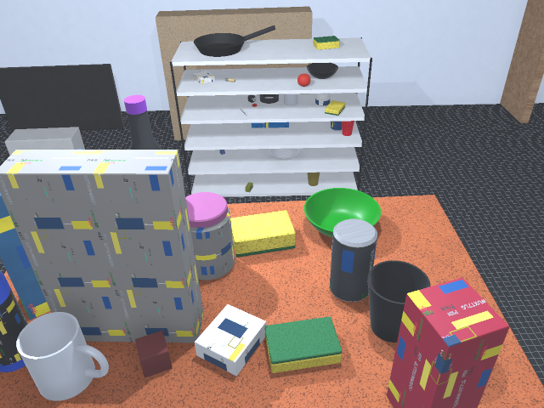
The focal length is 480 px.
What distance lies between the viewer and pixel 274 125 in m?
2.535

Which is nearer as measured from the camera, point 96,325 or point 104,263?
point 104,263

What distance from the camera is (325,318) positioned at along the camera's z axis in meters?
0.702

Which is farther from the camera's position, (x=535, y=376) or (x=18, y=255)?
(x=18, y=255)

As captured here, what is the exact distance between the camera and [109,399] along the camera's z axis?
2.079ft

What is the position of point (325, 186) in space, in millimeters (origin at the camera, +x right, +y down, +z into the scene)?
(293, -95, 2593)

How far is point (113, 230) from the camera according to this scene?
0.584 m

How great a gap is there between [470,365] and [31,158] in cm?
54.3

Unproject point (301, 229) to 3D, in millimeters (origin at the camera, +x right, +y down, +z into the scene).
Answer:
(56, 49, 914)

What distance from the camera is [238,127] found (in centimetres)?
256.0

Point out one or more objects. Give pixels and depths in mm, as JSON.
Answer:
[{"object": "jar", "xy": [211, 235], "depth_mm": 749}, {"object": "cup", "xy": [393, 288], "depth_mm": 720}, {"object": "box", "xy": [108, 239], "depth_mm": 593}, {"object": "can", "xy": [352, 259], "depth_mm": 705}]

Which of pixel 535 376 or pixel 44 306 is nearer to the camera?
pixel 535 376

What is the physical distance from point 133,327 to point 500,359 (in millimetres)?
521

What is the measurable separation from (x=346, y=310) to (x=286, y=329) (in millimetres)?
114

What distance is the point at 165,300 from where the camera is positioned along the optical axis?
653 millimetres

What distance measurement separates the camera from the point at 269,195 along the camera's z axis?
2558mm

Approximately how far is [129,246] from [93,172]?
108 millimetres

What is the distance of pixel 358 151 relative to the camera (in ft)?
9.610
